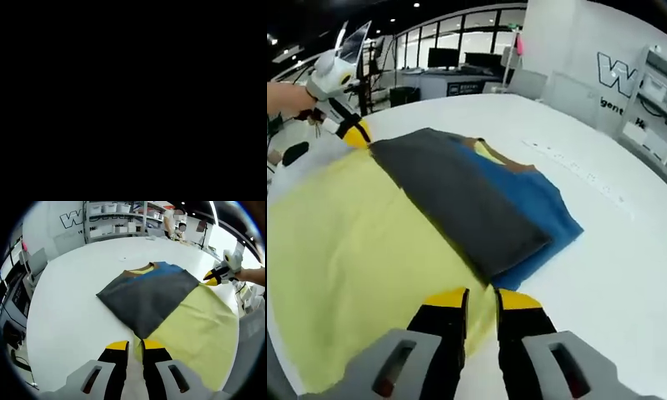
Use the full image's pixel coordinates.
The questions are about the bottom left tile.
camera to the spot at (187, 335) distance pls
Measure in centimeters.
roughly 14.5cm

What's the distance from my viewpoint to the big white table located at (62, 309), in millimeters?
roughly 172mm

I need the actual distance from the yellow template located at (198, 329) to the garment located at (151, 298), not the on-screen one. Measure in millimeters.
roughly 137mm

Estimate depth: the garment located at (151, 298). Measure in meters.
roughly 0.198m

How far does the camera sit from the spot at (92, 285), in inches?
roughly 9.2in

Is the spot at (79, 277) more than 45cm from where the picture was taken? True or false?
false

